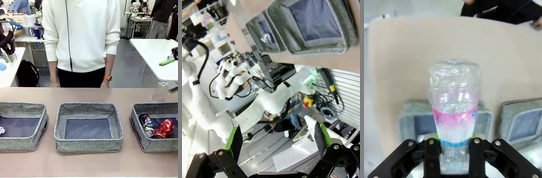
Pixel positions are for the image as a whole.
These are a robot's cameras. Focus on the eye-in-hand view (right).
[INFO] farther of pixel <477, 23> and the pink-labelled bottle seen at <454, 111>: pixel <477, 23>
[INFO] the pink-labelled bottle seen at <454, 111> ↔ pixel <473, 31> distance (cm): 36.1
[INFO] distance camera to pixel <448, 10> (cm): 113.9
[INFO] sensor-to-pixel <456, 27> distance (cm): 37.8
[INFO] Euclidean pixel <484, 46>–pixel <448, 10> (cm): 96.4
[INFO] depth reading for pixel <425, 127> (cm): 44.2
